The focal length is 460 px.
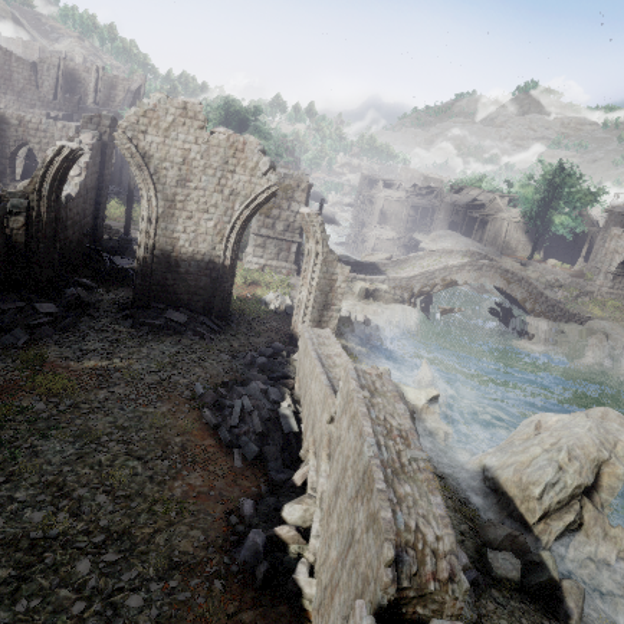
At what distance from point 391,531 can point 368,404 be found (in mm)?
2491

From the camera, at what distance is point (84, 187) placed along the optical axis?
22.0m

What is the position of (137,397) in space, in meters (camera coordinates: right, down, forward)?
(-4.18, 2.01, 11.89)

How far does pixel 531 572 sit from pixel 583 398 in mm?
18021

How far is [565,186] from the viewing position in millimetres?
52812

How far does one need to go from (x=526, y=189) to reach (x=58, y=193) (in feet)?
184

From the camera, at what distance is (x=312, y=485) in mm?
9075

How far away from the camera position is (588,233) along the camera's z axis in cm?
5295

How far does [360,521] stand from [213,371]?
30.4 feet

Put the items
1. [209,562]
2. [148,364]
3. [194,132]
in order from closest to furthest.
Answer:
[209,562] → [148,364] → [194,132]

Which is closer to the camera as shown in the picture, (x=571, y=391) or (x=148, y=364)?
(x=148, y=364)

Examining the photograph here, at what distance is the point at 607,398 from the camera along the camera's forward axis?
2477 centimetres

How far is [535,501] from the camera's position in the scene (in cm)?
1160

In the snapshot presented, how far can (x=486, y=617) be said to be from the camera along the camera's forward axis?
27.4ft

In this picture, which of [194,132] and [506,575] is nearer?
[506,575]

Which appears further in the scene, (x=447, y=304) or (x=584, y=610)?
(x=447, y=304)

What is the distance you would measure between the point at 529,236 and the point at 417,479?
215 ft

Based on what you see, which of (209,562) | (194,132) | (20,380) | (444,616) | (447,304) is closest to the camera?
(444,616)

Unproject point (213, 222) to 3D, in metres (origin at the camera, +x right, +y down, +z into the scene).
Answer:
(-3.43, -3.25, 16.44)

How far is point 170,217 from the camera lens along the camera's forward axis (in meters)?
16.2

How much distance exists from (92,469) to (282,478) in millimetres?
3530

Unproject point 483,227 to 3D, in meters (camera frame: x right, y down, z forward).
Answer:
(26.88, -13.19, 68.54)

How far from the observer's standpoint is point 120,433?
409 inches
